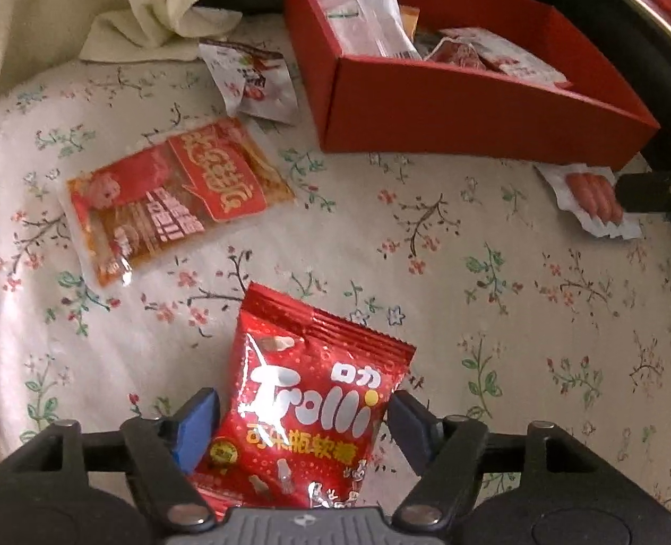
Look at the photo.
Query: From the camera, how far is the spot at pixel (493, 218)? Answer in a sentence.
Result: The range from the camera to the spot at pixel (493, 218) is 23.6 cm.
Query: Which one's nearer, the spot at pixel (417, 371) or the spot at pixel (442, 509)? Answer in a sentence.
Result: Looking at the spot at pixel (417, 371) and the spot at pixel (442, 509), the camera sits closer to the spot at pixel (442, 509).
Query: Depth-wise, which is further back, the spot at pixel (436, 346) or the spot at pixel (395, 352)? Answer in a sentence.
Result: From the camera's viewpoint, the farther of the spot at pixel (436, 346) and the spot at pixel (395, 352) is the spot at pixel (436, 346).
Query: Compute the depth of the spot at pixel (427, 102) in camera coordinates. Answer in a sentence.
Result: The estimated depth of the spot at pixel (427, 102) from the camera is 20.8 cm.
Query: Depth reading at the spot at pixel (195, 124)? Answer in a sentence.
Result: The range from the camera to the spot at pixel (195, 124) is 22.7 cm.
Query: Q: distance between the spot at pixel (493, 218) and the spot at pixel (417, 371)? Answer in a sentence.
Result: Measured in 3D, the distance from the spot at pixel (493, 218) to the spot at pixel (417, 371) is 11.4 cm.
